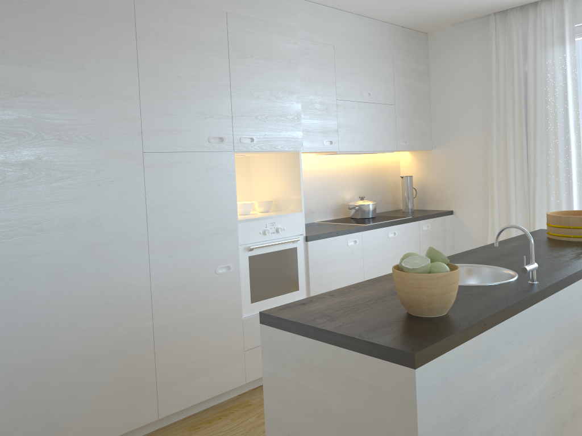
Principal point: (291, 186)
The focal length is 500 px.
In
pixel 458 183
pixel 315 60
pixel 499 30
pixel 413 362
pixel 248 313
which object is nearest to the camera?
pixel 413 362

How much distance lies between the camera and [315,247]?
141 inches

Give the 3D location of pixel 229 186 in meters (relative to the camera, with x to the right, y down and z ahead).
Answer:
(-0.38, 0.00, 3.07)

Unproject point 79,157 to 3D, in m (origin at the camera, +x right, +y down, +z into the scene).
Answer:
(-1.03, -0.14, 2.46)

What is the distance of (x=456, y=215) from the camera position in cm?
486

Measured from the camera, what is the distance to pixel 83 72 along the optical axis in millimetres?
2477

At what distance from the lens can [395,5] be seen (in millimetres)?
4051

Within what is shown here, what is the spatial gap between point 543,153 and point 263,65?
2.49m

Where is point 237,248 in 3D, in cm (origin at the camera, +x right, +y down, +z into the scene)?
(-33, 38, 311)

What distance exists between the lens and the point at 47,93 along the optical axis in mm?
2359

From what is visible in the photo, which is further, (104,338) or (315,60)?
(315,60)

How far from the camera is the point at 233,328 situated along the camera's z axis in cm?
308

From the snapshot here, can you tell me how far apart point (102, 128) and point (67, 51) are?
0.39 metres

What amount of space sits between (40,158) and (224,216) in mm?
1087

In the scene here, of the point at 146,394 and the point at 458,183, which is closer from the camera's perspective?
the point at 146,394

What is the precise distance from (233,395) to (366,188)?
2.43m

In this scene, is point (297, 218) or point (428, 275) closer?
point (428, 275)

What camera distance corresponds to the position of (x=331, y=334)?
4.72 feet

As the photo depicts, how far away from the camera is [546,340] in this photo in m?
1.81

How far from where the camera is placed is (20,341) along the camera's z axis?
2271 mm

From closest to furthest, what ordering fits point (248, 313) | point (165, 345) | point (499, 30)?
1. point (165, 345)
2. point (248, 313)
3. point (499, 30)

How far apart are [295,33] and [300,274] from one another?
5.48ft

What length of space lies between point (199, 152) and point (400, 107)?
237 cm
